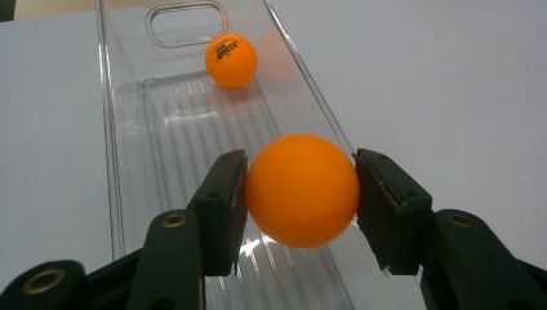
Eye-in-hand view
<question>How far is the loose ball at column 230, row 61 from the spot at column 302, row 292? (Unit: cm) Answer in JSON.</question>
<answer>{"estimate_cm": 15.8}</answer>
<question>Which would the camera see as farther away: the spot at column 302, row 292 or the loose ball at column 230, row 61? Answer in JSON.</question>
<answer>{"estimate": "loose ball at column 230, row 61"}</answer>
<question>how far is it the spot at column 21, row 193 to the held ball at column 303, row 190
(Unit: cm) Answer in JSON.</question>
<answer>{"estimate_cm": 20.0}</answer>
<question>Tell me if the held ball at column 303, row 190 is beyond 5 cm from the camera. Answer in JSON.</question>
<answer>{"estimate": true}</answer>
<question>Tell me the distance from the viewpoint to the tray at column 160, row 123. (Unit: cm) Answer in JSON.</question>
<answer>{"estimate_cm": 21.0}</answer>
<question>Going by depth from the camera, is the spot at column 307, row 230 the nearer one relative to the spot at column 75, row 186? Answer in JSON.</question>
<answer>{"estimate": true}</answer>
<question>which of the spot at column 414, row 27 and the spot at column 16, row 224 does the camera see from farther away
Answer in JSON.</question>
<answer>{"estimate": "spot at column 414, row 27"}</answer>
